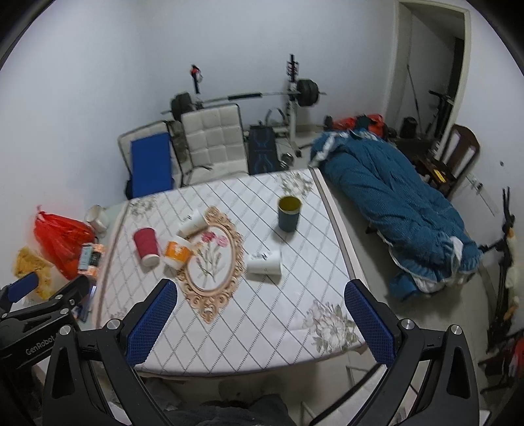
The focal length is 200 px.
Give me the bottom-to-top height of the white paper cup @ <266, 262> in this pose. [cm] 6.8 cm
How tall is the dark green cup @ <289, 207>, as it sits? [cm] 10.4 cm
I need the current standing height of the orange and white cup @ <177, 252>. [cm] 7.6 cm
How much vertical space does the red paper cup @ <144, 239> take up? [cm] 8.0 cm
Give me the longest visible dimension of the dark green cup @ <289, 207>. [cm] 11.2 cm
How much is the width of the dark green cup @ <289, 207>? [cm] 6.3 cm
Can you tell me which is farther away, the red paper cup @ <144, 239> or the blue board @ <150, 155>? the blue board
